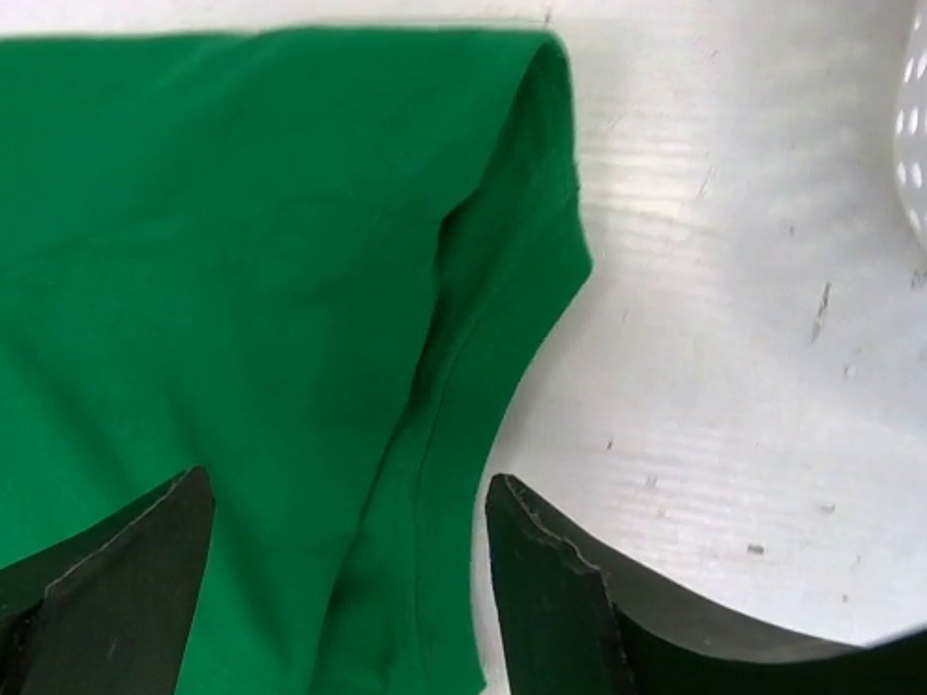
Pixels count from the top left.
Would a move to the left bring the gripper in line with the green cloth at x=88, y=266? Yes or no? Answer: Yes.
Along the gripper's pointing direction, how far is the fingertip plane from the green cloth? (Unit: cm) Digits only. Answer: 9.4
